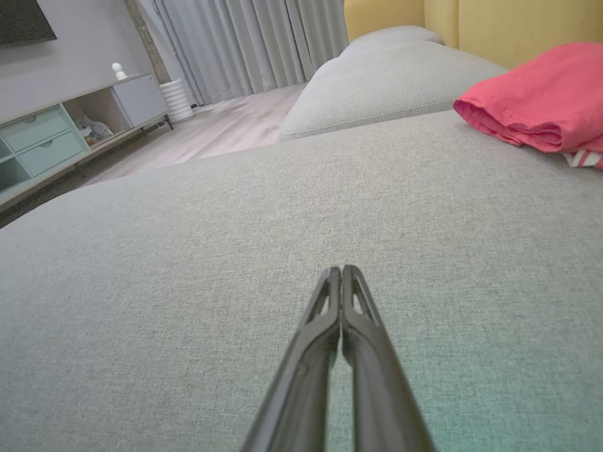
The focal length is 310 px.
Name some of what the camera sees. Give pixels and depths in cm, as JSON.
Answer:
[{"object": "garment", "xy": [602, 100], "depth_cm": 19.8}]

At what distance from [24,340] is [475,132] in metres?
0.421

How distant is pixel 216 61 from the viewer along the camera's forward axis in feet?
12.195

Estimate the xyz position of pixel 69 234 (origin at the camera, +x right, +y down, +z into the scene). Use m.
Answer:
(-0.253, 0.010, 0.365)

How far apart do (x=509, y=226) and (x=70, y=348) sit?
296mm

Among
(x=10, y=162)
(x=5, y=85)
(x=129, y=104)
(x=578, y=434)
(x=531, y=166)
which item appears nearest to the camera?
(x=578, y=434)

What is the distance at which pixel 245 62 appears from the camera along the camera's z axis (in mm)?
3642

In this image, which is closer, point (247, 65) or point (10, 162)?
point (10, 162)

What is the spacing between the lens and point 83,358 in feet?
0.669

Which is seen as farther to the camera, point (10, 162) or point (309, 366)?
point (10, 162)

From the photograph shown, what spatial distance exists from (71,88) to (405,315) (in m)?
3.144

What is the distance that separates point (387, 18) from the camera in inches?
94.53

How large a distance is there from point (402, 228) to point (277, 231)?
0.306 feet

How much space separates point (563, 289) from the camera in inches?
5.38

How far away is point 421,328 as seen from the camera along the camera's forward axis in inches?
5.74

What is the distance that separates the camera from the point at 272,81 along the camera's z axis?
3680 millimetres

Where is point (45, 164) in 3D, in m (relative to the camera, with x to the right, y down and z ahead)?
(-1.500, -0.357, 1.988)

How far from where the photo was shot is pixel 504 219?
18.3 cm
